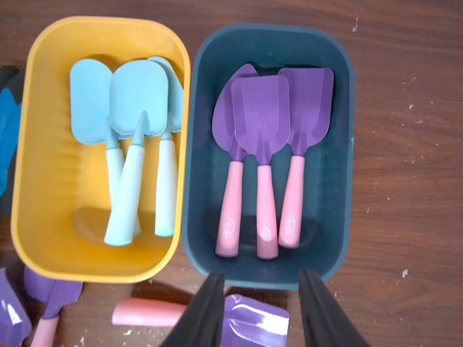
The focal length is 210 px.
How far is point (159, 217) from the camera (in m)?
0.225
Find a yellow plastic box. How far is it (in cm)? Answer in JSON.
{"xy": [62, 201], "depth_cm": 24.4}
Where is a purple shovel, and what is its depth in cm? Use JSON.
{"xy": [260, 94], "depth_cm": 25.3}
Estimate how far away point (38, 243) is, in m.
0.214
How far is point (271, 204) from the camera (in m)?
0.251
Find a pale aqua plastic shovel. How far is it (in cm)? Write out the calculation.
Pixel: (138, 81)
Edge pixels: (134, 214), (140, 60)
Span in pixels = sqrt((140 - 134)^2 + (214 - 60)^2) = 154 px
Real span ≈ 16.9 cm
Distance = focal length * real span / span in pixels = 210 * 16.9 / 154 = 23.0 cm
